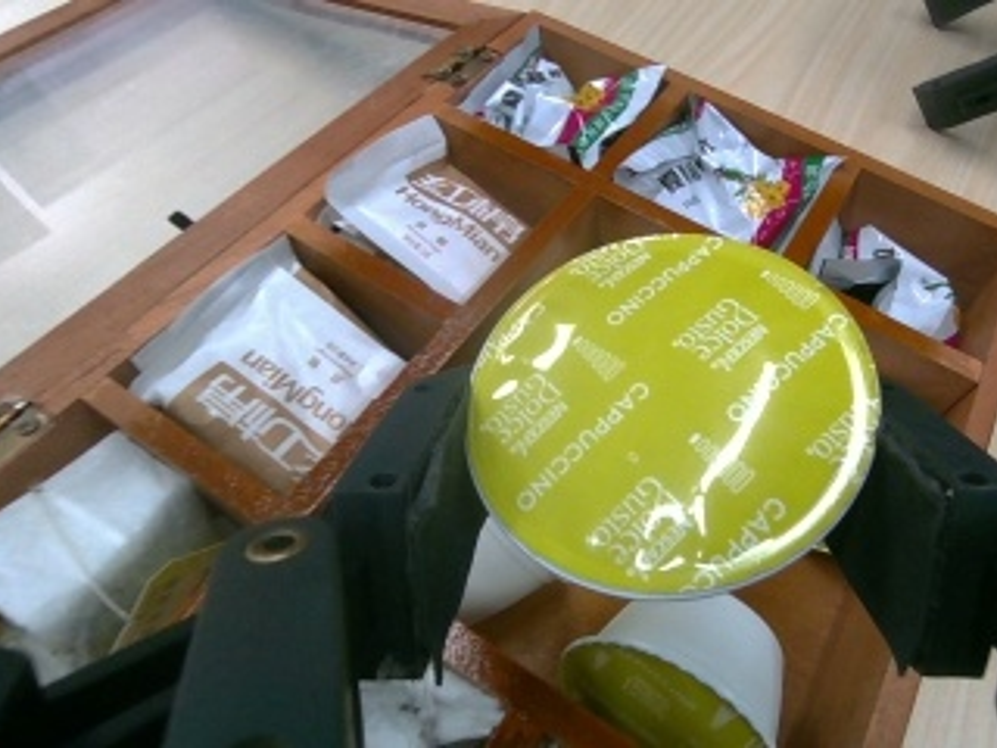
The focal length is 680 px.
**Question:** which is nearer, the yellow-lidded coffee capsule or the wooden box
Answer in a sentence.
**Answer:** Between the yellow-lidded coffee capsule and the wooden box, the one that comes first in depth is the yellow-lidded coffee capsule.

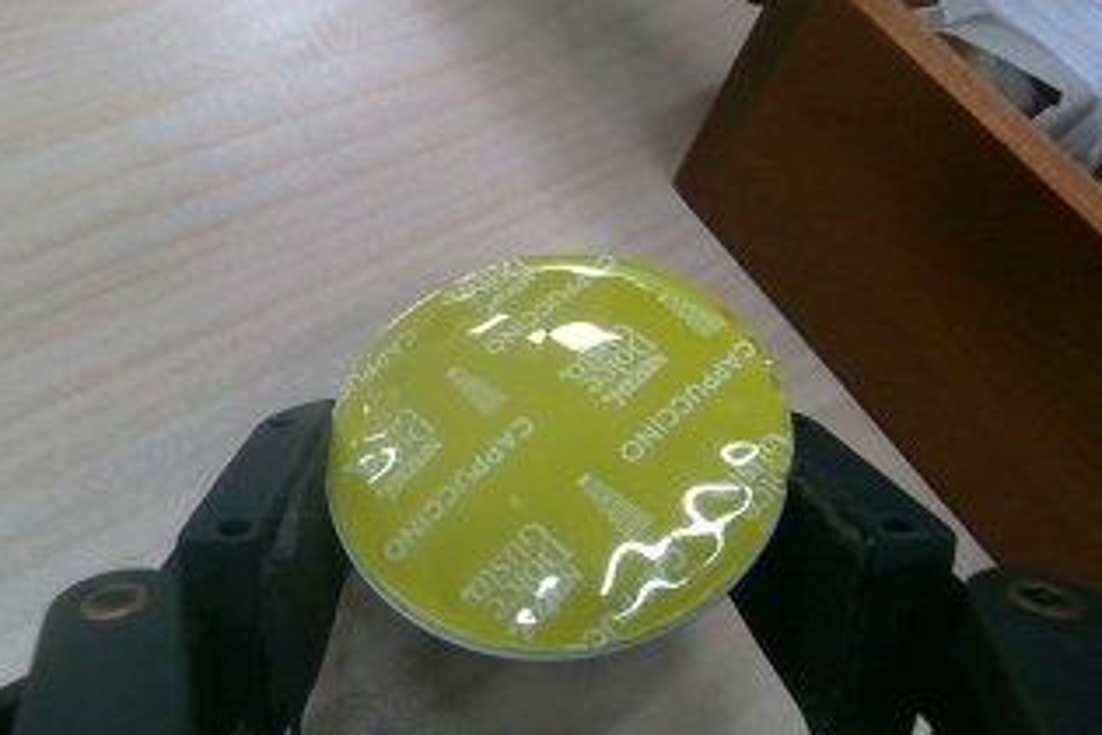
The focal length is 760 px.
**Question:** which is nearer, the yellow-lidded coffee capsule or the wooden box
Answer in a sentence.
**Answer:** Between the yellow-lidded coffee capsule and the wooden box, the one that comes first in depth is the yellow-lidded coffee capsule.

